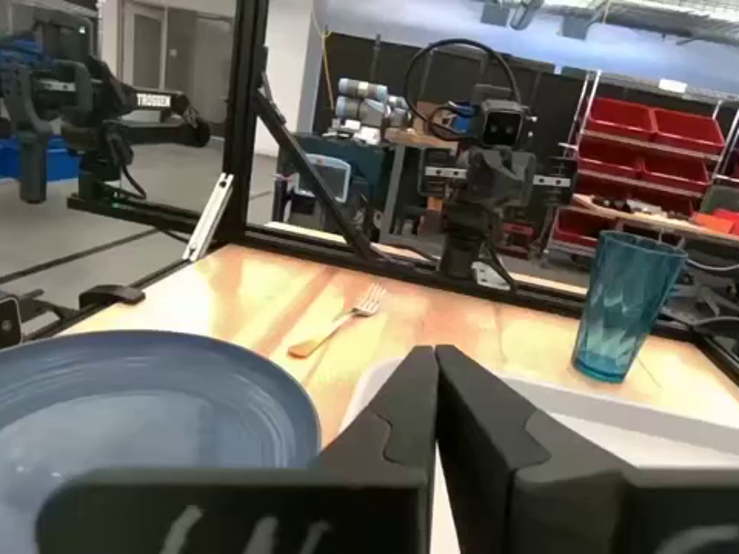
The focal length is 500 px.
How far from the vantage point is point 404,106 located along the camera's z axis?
104.97 inches

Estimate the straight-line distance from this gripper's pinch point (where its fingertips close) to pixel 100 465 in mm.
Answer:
284

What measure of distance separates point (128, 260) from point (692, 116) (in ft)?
11.555

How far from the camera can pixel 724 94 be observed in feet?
10.379

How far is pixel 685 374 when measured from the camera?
599 millimetres

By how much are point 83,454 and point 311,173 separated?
0.513m

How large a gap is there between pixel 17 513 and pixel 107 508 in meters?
0.306

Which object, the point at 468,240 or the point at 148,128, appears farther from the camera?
the point at 148,128

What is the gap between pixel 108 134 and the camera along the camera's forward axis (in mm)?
767

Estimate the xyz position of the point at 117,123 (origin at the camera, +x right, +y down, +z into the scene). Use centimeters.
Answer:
(-39.4, -24.0, 79.1)

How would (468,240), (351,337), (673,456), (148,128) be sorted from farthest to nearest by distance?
(148,128)
(468,240)
(351,337)
(673,456)

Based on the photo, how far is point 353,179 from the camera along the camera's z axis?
2493mm

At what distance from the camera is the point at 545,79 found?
339.2cm

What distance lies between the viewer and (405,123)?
100.99 inches

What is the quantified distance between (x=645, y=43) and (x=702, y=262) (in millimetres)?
1898

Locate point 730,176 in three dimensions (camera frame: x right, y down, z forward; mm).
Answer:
(2272, -634, 3047)

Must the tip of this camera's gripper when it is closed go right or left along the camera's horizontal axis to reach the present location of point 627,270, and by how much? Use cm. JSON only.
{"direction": "right", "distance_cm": 25.7}

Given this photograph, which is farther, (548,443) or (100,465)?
(100,465)

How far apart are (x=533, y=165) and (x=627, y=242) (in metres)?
0.133

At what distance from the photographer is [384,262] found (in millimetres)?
757

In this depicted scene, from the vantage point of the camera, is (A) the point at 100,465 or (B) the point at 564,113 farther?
(B) the point at 564,113

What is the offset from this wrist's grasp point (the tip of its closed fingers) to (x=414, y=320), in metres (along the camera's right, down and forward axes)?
(0.043, 0.035, 0.505)

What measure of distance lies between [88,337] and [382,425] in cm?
39.4

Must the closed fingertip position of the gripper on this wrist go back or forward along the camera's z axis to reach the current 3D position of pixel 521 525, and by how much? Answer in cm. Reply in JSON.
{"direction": "back", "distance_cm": 5.3}

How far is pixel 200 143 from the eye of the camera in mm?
988

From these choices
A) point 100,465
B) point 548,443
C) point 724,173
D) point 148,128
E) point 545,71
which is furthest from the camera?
point 545,71

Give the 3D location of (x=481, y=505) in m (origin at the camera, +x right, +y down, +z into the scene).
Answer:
(0.016, 0.033, 0.070)
